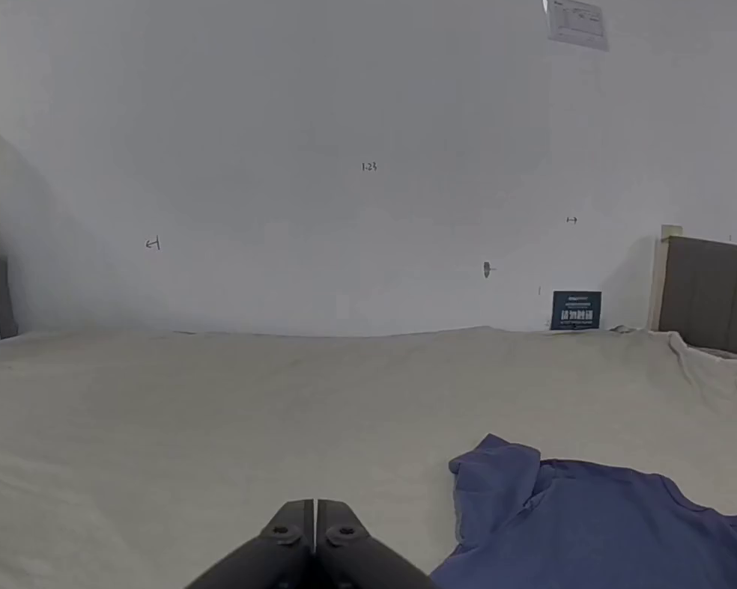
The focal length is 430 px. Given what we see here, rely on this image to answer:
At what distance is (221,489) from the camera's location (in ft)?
1.477

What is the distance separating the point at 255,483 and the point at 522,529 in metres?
0.317

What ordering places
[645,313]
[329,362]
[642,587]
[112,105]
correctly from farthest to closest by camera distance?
[645,313] → [112,105] → [329,362] → [642,587]

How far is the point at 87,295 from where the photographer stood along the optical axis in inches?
45.96

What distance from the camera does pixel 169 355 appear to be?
908mm

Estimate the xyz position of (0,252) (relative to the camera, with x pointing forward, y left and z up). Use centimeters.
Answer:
(112.4, 130.2, 17.6)

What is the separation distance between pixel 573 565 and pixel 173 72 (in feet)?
4.619

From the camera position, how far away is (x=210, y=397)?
0.698 m

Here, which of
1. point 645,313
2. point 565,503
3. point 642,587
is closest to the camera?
point 642,587

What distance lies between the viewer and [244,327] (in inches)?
47.41

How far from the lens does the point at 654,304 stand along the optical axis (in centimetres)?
118.3

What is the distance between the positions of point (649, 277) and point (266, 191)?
4.060ft

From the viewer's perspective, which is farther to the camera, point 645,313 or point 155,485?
point 645,313

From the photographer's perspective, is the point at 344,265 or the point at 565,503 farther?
the point at 344,265

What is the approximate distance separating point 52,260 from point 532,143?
5.102 ft

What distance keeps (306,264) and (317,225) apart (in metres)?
0.113

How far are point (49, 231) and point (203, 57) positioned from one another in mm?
758

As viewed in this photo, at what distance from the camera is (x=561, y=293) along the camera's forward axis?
1.223 m

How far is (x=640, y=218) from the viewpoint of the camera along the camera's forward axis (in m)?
1.188

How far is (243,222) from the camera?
1151 millimetres

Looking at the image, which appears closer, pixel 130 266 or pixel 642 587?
pixel 642 587

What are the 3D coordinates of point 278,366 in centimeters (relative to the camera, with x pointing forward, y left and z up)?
(87.7, 19.1, -15.3)

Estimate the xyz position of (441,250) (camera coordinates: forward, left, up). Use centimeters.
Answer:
(118.7, -20.7, 12.5)
